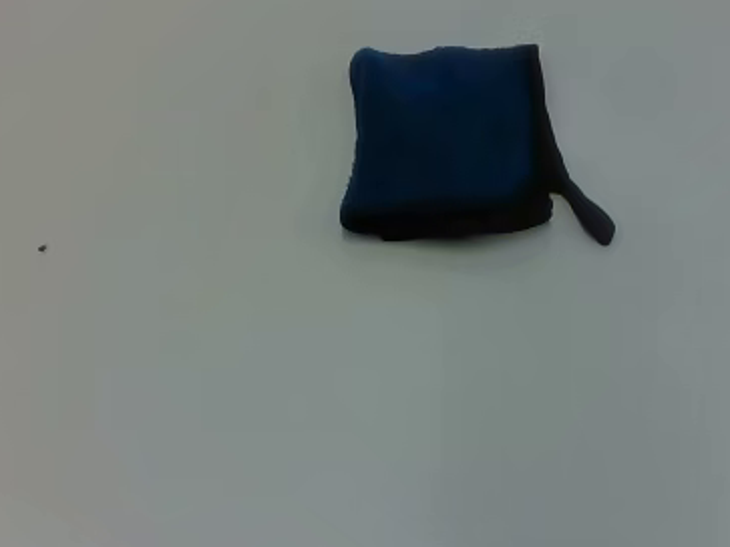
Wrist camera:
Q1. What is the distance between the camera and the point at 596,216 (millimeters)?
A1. 590 millimeters

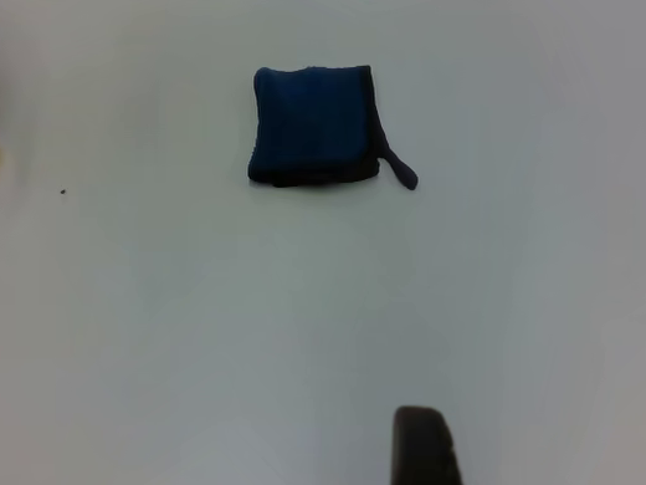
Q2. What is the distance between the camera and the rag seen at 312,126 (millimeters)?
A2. 599 millimeters

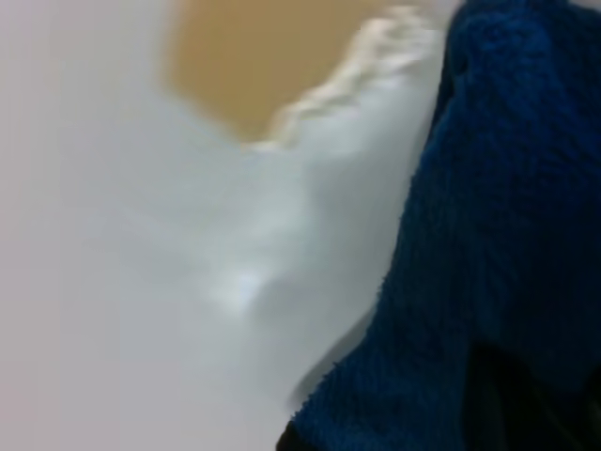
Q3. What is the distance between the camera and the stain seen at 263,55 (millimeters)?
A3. 120 millimeters

